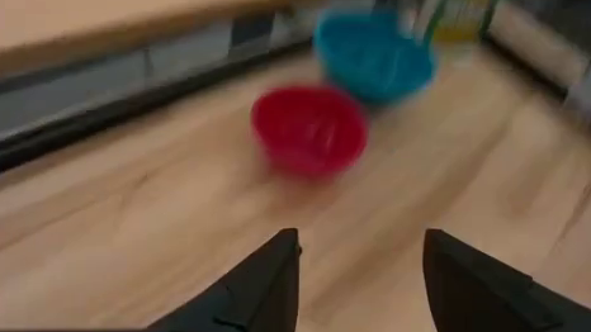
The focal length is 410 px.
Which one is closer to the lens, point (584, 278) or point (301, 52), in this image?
point (584, 278)
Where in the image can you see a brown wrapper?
no brown wrapper visible
